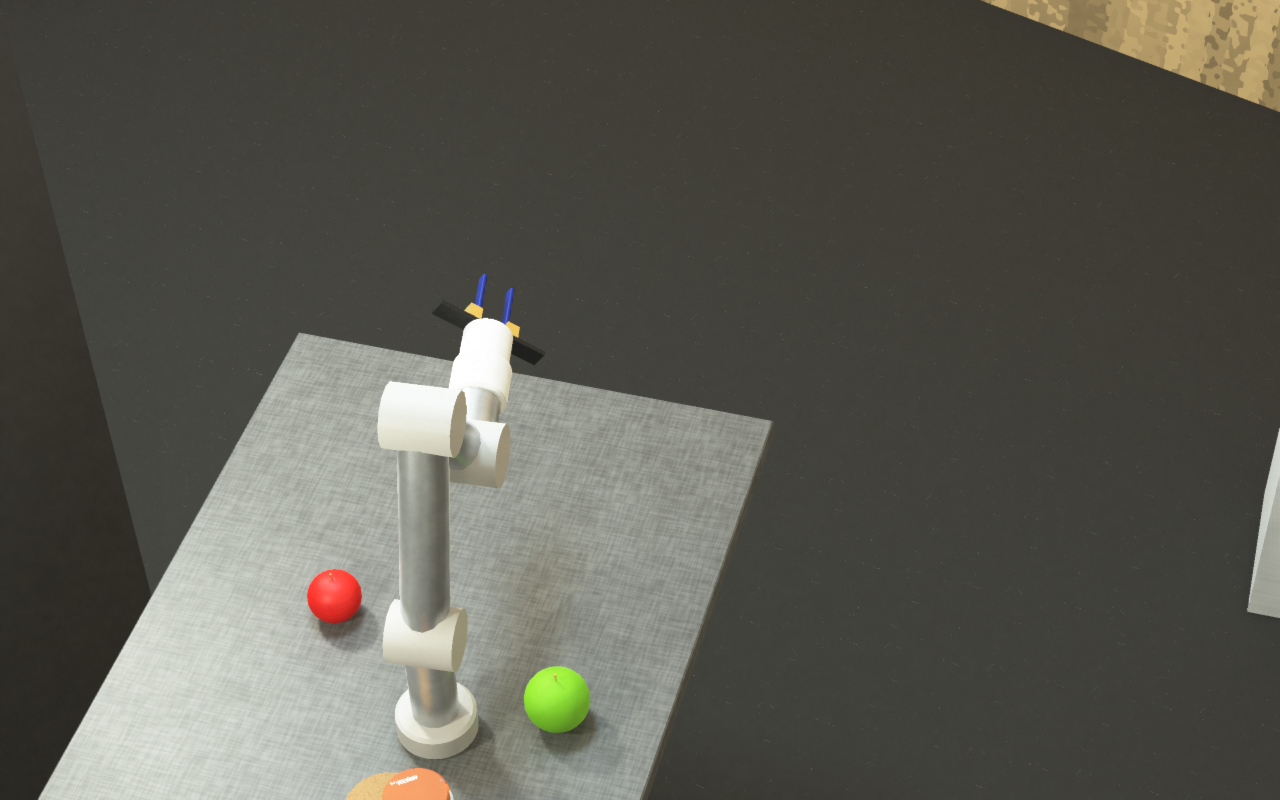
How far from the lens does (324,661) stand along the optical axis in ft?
9.16

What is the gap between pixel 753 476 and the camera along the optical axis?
2984 mm

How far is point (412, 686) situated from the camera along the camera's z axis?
2.64 m

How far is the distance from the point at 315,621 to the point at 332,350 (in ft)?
1.50

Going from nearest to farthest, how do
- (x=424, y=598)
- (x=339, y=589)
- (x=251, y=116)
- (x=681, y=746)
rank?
(x=424, y=598) → (x=339, y=589) → (x=681, y=746) → (x=251, y=116)

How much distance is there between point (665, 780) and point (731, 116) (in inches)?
62.29

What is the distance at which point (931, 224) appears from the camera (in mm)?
4473

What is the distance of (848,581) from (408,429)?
1550mm

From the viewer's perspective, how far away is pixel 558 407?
3076mm

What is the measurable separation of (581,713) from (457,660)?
0.17m

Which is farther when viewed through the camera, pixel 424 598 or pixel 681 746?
pixel 681 746

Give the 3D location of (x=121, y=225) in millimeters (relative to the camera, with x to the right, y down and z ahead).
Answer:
(-968, -326, 4526)

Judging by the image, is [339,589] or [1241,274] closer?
[339,589]

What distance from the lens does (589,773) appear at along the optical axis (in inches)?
105.17

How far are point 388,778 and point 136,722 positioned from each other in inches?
11.96

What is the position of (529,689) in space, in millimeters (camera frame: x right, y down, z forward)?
(-122, 321, 2685)

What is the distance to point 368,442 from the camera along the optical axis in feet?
9.97

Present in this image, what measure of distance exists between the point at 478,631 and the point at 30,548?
79.6 cm

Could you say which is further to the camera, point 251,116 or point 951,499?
point 251,116

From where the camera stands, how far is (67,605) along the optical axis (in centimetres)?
343.5

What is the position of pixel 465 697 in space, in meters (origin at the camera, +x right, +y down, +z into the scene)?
(-0.195, 0.332, 2.706)

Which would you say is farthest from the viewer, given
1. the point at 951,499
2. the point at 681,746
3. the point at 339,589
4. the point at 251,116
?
the point at 251,116

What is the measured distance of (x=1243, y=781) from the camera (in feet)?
11.72
